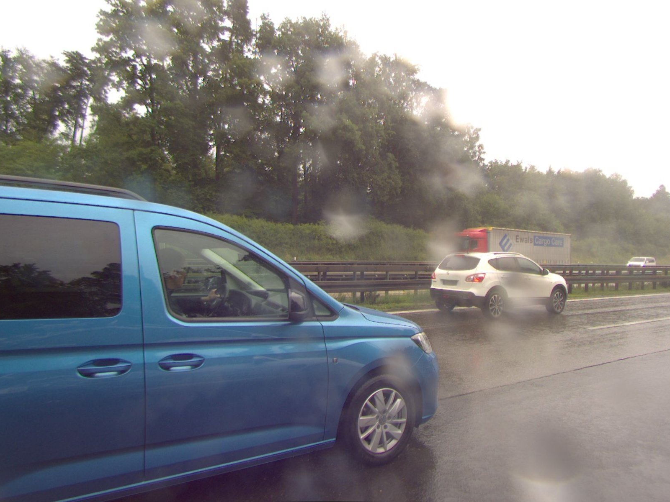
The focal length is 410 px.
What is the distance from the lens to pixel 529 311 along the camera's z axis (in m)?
11.0

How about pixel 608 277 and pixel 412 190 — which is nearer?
pixel 608 277

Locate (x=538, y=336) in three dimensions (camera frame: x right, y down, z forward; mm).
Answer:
(5476, 2213, 11135)

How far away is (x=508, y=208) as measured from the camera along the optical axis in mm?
76070

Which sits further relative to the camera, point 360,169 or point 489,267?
point 360,169

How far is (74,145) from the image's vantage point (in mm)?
35897

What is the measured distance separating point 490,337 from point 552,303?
8.66 feet

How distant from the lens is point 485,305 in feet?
32.1

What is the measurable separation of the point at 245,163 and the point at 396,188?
1896 cm

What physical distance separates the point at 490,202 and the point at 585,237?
1826cm

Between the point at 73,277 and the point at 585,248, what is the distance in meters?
88.8

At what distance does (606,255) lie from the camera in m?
78.8

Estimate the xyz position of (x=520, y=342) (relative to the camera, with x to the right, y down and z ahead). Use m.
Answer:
(4.73, 2.25, 10.55)

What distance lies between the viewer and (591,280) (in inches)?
764

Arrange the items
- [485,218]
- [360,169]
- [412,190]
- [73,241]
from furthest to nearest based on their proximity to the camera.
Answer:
[485,218], [412,190], [360,169], [73,241]

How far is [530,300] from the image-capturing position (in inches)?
434

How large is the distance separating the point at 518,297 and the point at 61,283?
34.0 ft

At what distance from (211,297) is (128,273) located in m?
0.47

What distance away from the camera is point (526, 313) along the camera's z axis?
1083 cm

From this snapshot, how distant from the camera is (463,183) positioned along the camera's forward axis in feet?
207

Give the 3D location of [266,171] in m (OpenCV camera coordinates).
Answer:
(-7.90, -8.82, 47.55)

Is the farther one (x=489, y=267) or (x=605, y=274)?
(x=605, y=274)

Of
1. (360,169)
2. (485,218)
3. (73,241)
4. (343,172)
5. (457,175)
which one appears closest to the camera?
(73,241)
